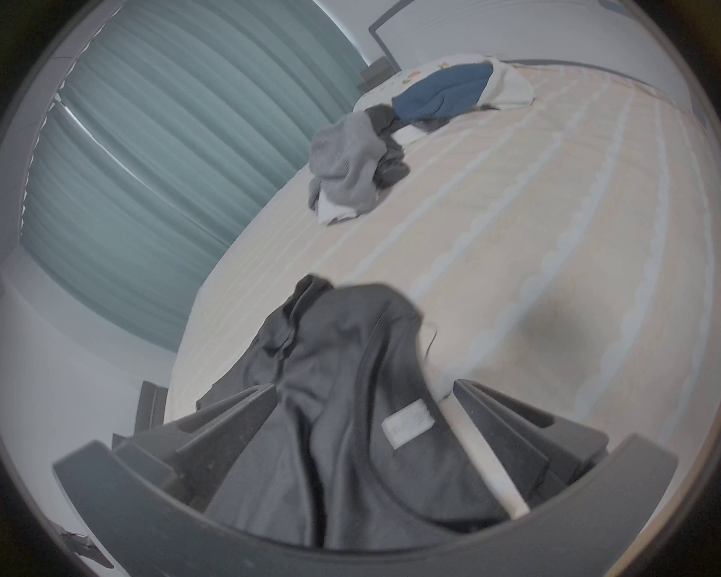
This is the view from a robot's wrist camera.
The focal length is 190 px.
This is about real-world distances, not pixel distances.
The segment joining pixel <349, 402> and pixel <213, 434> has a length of 12 cm.
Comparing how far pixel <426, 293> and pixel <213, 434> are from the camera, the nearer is pixel <213, 434>.
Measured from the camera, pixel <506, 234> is 14 cm away.
